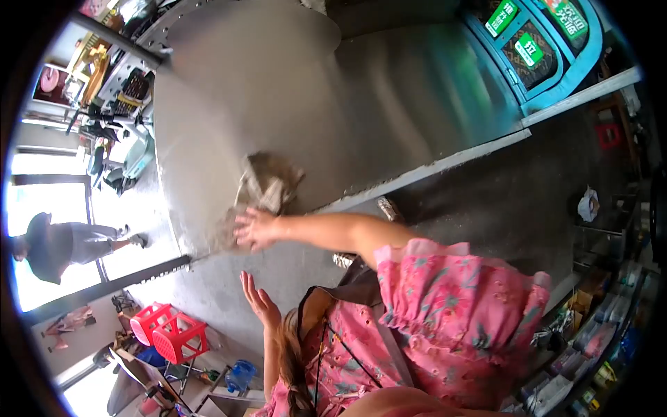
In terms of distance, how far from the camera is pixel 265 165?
0.502 meters

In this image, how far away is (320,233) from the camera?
39.4 cm

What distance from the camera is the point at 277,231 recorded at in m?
0.447

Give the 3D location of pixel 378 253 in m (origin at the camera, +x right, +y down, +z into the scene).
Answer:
(0.041, 0.044, 0.228)

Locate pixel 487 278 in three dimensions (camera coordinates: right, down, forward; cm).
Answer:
(11.6, 5.2, 13.4)

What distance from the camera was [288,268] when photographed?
4.390ft

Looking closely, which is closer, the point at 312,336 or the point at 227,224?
the point at 312,336

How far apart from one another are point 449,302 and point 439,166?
441 millimetres

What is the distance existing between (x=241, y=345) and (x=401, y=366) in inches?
74.60

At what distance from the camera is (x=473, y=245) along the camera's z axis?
1.260 meters

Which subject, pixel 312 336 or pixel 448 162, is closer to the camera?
pixel 312 336

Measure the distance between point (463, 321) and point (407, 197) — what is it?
1195 mm

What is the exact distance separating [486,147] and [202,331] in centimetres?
218.3

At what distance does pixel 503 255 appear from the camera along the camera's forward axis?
1139 millimetres

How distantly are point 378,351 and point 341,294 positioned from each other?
0.102m

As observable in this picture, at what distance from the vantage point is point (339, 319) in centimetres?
25.7

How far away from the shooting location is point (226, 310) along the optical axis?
4.583 feet

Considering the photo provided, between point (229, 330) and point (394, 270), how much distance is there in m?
1.809

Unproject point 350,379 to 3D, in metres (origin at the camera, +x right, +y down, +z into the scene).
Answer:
(0.010, 0.166, 0.167)

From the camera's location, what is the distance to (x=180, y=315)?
55.87 inches
